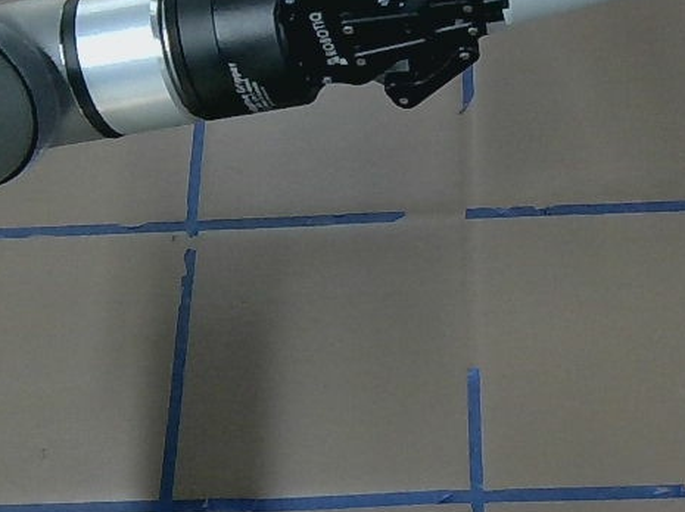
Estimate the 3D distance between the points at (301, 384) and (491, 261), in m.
0.187
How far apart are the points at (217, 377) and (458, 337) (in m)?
0.199
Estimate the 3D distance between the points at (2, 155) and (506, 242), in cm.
49.2
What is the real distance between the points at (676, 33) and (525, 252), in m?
0.260
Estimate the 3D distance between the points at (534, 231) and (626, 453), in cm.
19.9
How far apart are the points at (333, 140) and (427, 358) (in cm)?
22.0
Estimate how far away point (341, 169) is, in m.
0.907
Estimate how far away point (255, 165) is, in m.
0.913
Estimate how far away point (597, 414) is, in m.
0.805
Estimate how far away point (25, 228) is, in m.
0.900
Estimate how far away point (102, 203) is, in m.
0.909
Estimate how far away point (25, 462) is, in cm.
81.1
